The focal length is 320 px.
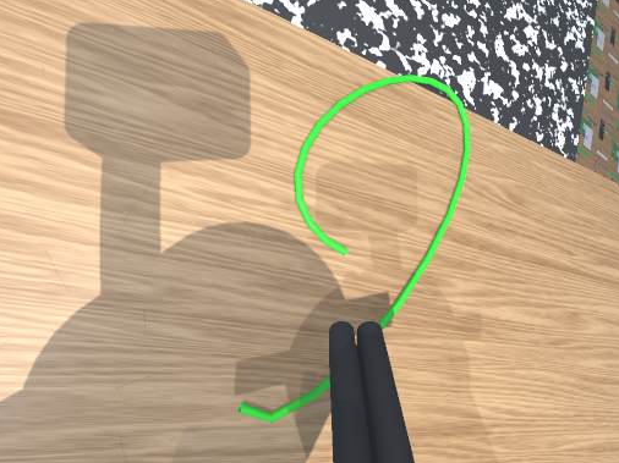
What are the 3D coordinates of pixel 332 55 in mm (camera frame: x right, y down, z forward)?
(12, -93, 171)

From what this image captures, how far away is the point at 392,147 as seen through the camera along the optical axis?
18.1 cm

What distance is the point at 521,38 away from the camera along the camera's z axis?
0.785ft

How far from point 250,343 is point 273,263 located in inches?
1.43

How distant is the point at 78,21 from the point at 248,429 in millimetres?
178

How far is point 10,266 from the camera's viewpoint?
0.363 feet

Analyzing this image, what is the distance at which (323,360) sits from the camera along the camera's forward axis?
0.503ft

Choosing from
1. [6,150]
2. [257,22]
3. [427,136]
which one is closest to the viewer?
[6,150]

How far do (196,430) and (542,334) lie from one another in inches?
8.68

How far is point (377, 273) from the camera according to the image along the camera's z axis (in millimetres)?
170

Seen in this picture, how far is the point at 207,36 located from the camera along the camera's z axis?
145 millimetres

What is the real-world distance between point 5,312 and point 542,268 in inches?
11.33

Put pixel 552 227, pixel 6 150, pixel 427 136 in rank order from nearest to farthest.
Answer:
pixel 6 150 → pixel 427 136 → pixel 552 227

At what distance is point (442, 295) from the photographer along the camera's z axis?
0.186 meters

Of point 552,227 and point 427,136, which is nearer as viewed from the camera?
point 427,136

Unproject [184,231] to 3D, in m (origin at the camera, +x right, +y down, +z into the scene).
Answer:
(-0.052, 0.000, 0.134)

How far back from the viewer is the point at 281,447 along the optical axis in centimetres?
14.2

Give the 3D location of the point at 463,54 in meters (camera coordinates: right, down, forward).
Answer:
(0.101, -0.116, 0.212)

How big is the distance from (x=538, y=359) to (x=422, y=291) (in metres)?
0.107

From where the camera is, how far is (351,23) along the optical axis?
178 millimetres

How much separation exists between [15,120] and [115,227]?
5.0 centimetres

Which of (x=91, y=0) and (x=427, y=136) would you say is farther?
(x=427, y=136)

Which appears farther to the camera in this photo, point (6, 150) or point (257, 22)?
point (257, 22)
